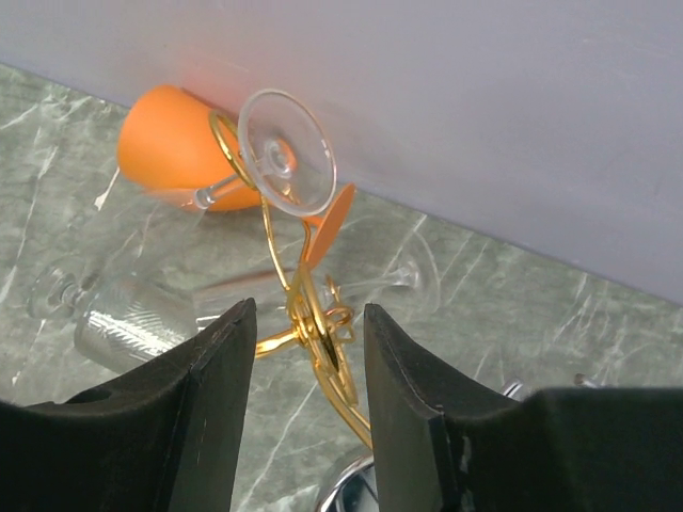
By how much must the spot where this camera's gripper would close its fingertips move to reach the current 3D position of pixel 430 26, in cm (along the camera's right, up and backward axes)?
(5.6, 13.5, -8.7)

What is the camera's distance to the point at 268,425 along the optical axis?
0.370 meters

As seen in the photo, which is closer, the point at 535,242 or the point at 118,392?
the point at 118,392

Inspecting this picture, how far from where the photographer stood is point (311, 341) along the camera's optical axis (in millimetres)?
267

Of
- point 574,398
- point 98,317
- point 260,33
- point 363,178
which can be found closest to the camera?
point 574,398

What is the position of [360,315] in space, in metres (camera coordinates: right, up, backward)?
(0.016, -0.051, -0.400)

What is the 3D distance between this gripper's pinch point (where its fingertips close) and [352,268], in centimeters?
26.2

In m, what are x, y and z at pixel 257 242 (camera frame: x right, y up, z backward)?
(-0.074, 0.012, -0.404)

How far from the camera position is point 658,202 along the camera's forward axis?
311 millimetres

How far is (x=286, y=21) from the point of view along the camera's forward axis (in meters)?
0.265

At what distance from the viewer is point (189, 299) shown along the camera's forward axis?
38.4 cm

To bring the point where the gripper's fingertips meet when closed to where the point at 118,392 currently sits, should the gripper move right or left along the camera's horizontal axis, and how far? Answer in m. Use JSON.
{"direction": "left", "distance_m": 0.026}

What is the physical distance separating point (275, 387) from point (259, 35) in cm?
26.2

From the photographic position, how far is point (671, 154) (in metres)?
0.266

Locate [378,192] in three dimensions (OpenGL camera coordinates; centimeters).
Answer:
(3.3, 5.8, -42.8)

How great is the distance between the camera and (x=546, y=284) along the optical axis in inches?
17.01

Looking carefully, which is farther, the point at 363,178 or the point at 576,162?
the point at 363,178

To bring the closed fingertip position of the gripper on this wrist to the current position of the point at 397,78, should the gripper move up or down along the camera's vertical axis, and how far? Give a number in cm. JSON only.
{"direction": "up", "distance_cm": 12.5}

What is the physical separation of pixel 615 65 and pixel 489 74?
0.194 ft

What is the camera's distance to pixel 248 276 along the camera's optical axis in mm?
396

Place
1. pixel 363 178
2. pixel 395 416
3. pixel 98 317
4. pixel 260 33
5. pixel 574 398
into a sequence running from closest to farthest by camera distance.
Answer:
1. pixel 574 398
2. pixel 395 416
3. pixel 260 33
4. pixel 98 317
5. pixel 363 178

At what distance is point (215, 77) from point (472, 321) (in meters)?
0.293

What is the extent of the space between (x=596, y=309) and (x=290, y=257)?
0.285m

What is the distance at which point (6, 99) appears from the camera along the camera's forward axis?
40.2cm

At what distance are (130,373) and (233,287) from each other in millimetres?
308

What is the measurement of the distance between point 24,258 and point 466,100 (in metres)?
0.365

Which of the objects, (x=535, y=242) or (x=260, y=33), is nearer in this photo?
(x=260, y=33)
